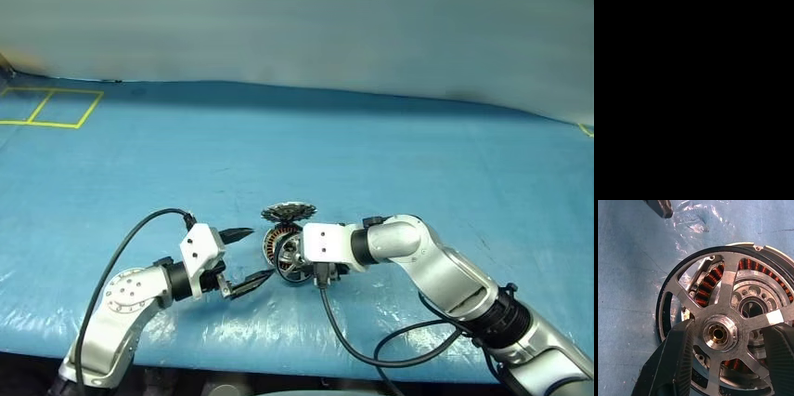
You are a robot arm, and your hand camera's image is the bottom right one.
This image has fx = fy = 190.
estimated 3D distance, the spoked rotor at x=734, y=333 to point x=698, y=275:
4 centimeters.
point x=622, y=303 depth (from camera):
14 centimeters.
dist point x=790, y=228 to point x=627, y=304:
16 centimeters.
